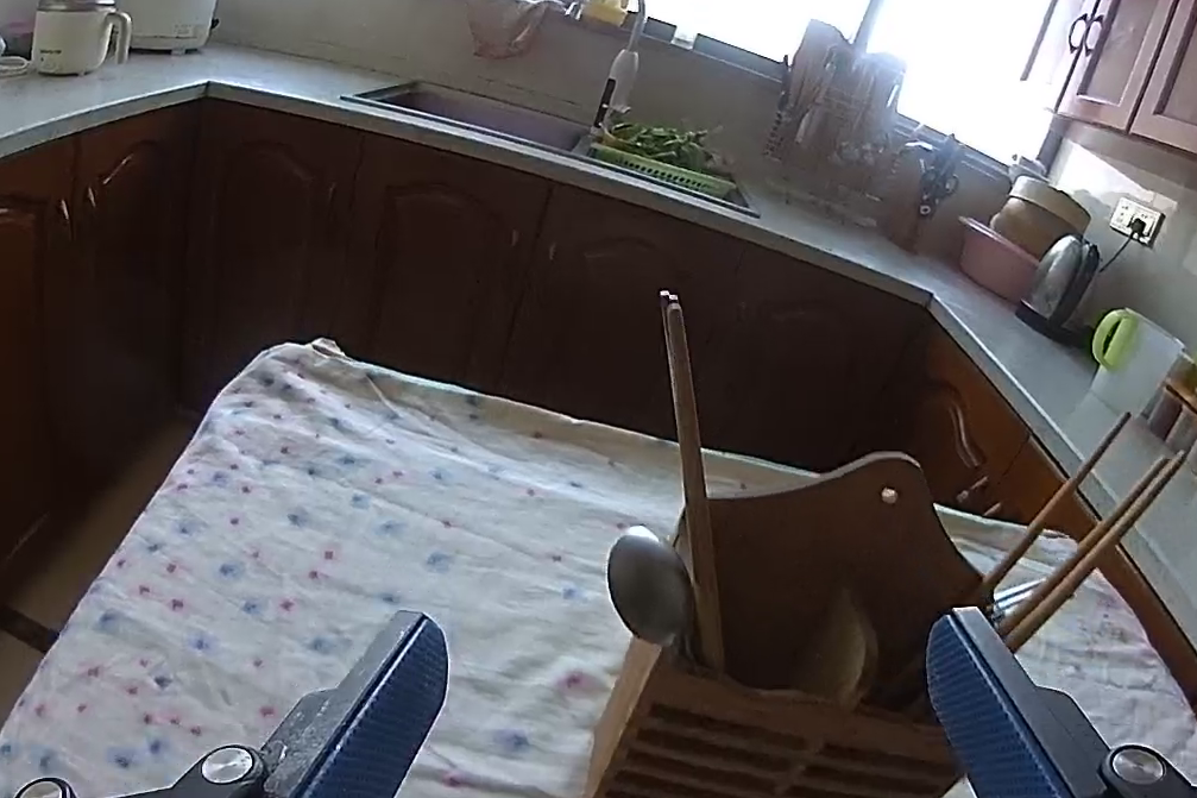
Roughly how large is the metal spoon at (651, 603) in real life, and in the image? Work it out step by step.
Physical size ≈ 3.5 cm
Edges: (637, 528), (660, 646)
Apparent size = √((660 - 637)² + (646 - 528)²) = 120 px
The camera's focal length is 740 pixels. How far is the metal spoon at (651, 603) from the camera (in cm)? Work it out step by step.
Distance from the camera = focal length · physical size / apparent size = 740 · 3.5 / 120 = 21.6 cm
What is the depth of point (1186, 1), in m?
0.988
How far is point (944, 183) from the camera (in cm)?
153.3
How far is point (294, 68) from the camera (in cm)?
132.0
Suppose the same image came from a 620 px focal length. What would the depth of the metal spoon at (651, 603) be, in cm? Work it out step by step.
Distance from the camera = focal length · physical size / apparent size = 620 · 3.5 / 120 = 18.1 cm
